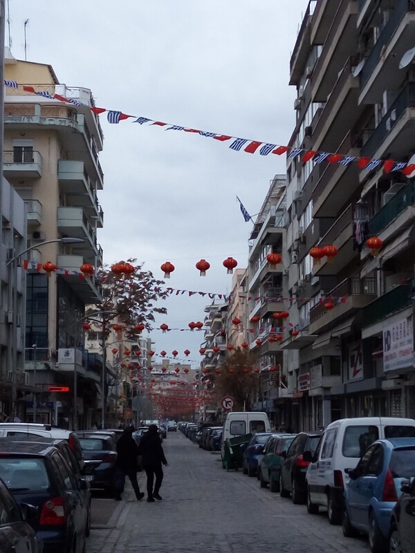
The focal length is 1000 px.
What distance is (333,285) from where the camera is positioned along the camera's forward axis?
160 feet

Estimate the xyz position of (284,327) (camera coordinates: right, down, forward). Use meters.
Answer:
(5.09, 3.40, 65.81)

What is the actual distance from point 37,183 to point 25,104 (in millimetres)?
4590

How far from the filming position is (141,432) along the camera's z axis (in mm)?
51406

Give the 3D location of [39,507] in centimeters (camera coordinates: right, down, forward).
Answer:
(-170, 233, 1005)

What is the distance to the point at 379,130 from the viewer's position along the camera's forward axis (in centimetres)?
3219

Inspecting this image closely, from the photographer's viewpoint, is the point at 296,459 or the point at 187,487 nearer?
the point at 296,459

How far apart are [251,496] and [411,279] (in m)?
9.57

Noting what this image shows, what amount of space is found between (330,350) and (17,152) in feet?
68.1

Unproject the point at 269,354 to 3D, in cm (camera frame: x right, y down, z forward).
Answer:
(470, 590, 7569)

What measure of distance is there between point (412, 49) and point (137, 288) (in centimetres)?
2871

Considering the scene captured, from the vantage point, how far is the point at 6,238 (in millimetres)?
43625

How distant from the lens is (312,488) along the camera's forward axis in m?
18.5

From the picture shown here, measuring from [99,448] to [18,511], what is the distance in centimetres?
1716

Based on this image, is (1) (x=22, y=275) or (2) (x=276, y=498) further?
(1) (x=22, y=275)

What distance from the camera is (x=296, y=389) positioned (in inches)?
2484

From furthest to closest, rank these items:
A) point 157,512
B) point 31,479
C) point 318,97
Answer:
point 318,97, point 157,512, point 31,479

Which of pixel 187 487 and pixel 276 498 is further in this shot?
pixel 187 487

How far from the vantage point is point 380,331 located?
3391cm

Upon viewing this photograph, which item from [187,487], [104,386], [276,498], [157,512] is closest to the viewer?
[157,512]

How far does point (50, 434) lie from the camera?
1677 centimetres

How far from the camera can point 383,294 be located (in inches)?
1303

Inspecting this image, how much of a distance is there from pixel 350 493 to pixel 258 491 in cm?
1198
